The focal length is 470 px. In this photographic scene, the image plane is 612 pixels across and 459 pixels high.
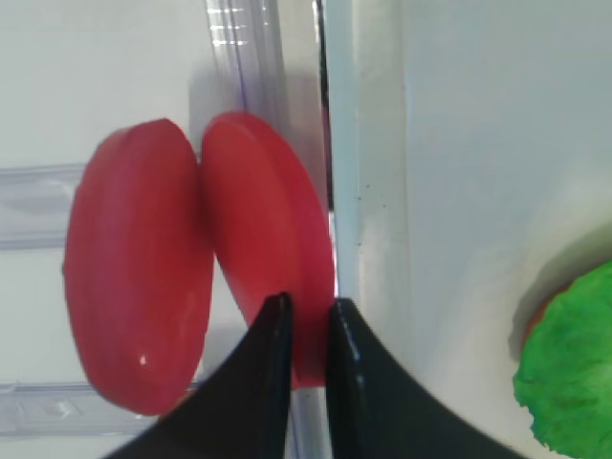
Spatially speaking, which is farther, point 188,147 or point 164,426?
point 188,147

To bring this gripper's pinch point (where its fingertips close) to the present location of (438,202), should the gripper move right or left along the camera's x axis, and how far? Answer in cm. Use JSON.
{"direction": "right", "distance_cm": 4.7}

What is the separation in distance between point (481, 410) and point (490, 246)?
0.093m

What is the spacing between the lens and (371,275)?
191 mm

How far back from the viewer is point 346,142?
16.4 cm

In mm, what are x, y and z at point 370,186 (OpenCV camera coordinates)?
(23, -8, 171)

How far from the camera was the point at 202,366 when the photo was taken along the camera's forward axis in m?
0.224

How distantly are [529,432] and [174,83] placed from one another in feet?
0.738

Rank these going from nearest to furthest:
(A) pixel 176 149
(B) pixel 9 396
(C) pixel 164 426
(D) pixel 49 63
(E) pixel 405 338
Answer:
(C) pixel 164 426 < (A) pixel 176 149 < (D) pixel 49 63 < (E) pixel 405 338 < (B) pixel 9 396

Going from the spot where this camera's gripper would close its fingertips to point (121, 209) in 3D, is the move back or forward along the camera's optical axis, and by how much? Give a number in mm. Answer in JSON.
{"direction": "back", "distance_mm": 18}

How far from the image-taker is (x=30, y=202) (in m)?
0.182

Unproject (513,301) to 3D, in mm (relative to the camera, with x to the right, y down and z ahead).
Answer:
(83, 38, 191)

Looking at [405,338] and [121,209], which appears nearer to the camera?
[121,209]

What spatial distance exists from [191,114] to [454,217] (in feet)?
0.335

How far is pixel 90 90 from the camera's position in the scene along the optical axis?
6.32 inches

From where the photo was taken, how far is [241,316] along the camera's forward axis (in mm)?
207

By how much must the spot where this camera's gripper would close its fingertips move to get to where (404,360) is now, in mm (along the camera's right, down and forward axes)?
(43, 40, 91)

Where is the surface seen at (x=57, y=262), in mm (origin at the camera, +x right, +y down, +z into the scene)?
(-103, 22, 195)

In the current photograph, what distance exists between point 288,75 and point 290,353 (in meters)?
0.092

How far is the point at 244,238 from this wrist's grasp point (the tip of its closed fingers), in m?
0.029

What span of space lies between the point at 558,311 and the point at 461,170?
0.060 meters

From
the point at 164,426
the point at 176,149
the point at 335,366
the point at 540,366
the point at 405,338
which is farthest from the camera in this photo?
the point at 405,338

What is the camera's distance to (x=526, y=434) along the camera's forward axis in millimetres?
229

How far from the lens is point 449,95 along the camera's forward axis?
153 mm

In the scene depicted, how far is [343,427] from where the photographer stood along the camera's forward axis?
86 millimetres

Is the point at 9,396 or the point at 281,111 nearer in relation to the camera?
the point at 281,111

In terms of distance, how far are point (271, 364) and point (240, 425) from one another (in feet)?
0.062
